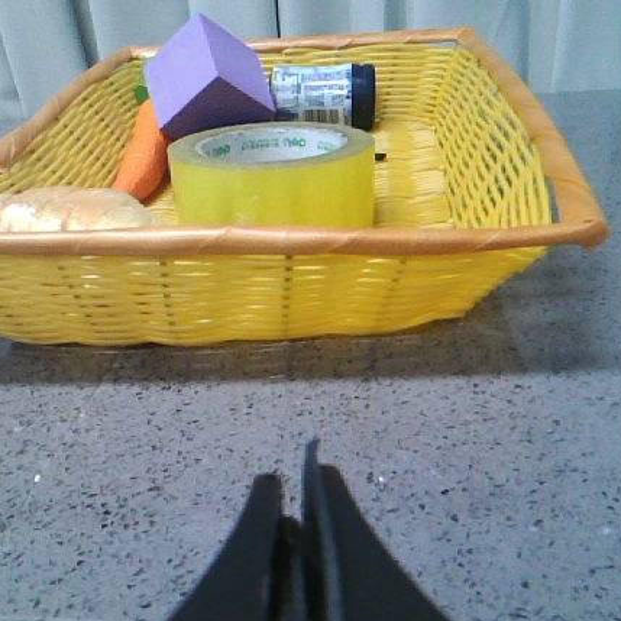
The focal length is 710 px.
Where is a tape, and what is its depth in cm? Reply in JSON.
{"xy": [271, 172], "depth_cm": 33.7}
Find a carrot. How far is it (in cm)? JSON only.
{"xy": [141, 149], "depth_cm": 47.3}
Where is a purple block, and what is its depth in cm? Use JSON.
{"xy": [206, 75], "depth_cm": 46.3}
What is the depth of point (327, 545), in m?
0.09
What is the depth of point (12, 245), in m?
0.26
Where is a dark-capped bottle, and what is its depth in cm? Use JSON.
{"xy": [324, 96], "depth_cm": 53.3}
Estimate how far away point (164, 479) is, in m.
0.24
